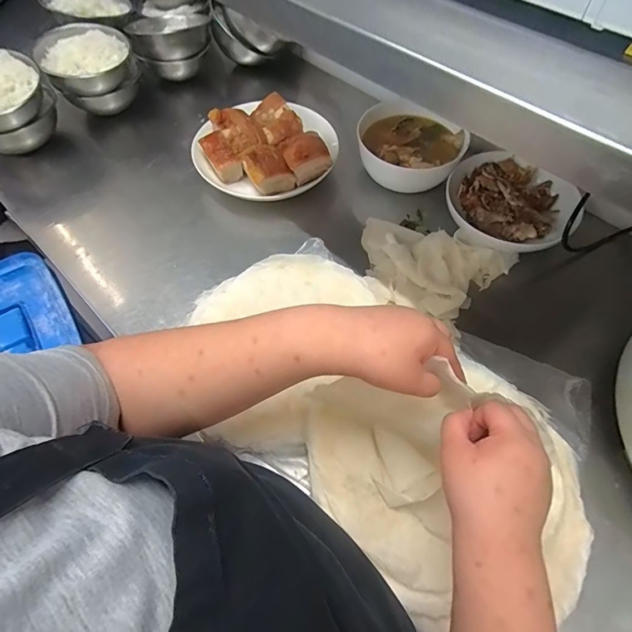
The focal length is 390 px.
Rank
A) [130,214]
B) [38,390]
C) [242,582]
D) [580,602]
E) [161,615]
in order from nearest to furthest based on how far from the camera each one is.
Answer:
[161,615] → [242,582] → [38,390] → [580,602] → [130,214]

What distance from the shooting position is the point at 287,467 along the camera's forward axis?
1.522 ft

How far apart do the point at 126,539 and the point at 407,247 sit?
0.53 metres

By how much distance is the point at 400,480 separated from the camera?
0.41 meters

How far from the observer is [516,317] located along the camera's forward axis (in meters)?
0.68

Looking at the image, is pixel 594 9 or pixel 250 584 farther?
pixel 594 9

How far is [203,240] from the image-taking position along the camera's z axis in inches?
25.96

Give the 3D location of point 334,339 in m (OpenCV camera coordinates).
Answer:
(0.014, 0.019, 0.310)

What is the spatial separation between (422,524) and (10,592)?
36.8 centimetres

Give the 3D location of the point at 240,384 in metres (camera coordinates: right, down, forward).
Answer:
(-0.063, 0.057, 0.325)

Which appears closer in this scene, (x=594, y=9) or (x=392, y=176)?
(x=594, y=9)

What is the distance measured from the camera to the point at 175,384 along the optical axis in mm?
323

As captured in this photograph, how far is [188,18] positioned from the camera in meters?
0.85

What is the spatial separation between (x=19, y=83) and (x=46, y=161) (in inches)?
6.18

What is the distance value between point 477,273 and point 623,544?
369 millimetres

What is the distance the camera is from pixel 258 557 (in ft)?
0.68

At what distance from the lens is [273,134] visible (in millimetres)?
698

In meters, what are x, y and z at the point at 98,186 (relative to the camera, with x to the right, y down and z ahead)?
(-0.416, -0.246, 0.748)

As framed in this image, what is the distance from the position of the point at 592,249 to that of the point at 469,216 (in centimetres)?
19.9

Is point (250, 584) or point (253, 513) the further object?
point (253, 513)

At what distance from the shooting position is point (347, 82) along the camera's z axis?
884mm

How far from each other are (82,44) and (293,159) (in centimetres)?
45.1

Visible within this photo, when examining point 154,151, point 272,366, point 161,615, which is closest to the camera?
point 161,615
